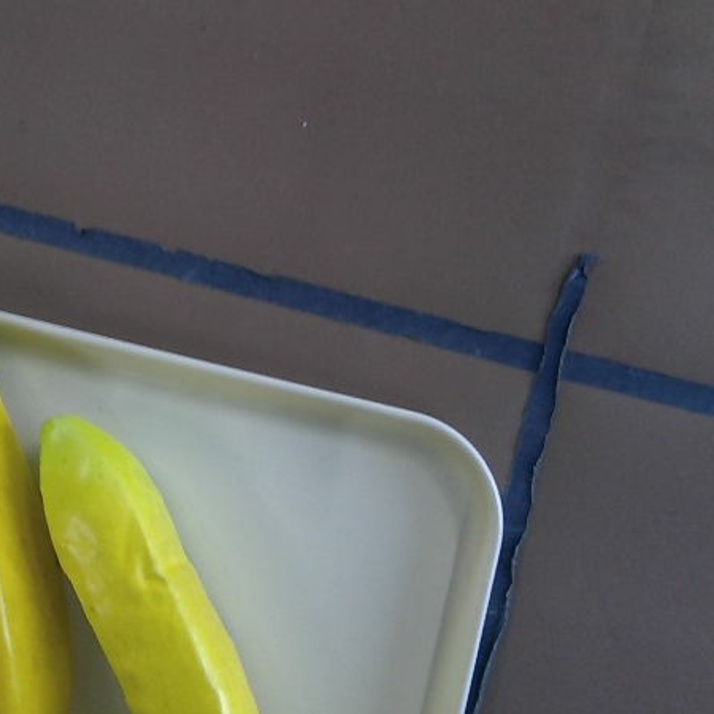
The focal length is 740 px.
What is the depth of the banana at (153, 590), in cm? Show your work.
True size: about 3.2 cm
Edge pixels: (89, 618), (196, 573)
Apparent size = sqrt((196 - 89)^2 + (618 - 573)^2) = 116 px
Distance = focal length * true size / apparent size = 740 * 3.2 / 116 = 20.4 cm
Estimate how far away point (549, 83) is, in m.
0.252
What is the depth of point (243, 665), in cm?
24.0
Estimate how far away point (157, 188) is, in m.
0.254
